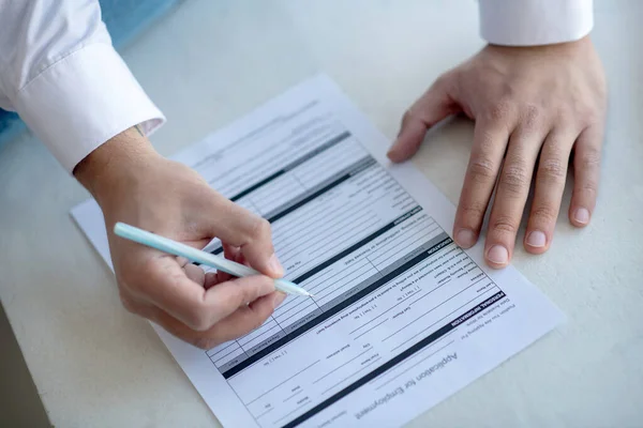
**Give me the depth of the light blue pen at pixel x=199, y=257. I need it in m. Number only.**
0.604

**Give me the depth of the spot at pixel x=130, y=105. I need it in m. Number only.**
0.692

**Give me the depth of the spot at pixel x=299, y=219. I need it in m. Number only.**
0.714

**Give me the depth of the spot at pixel x=305, y=184. I need it in m. Number only.**
0.733

**Give me the depth of the spot at pixel x=355, y=56. I need it in m. Number only.**
0.799

**Find the distance between the spot at pixel x=305, y=184 and the light blue pen at pixel x=199, y=257. I need it in m. Number only.**
0.153

